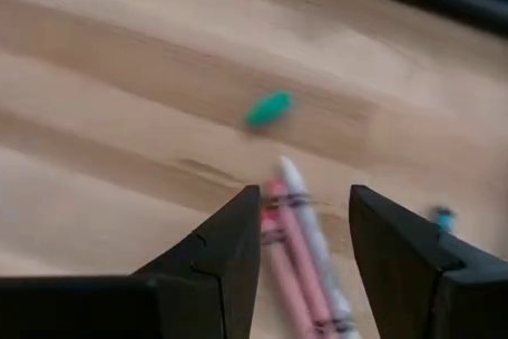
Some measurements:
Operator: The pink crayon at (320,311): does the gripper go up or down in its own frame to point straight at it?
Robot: Down.
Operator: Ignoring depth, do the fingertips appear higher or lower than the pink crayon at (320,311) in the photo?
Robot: Higher.
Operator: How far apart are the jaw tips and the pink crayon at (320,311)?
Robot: About 0.089 metres.
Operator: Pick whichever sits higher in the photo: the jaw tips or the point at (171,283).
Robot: The jaw tips.
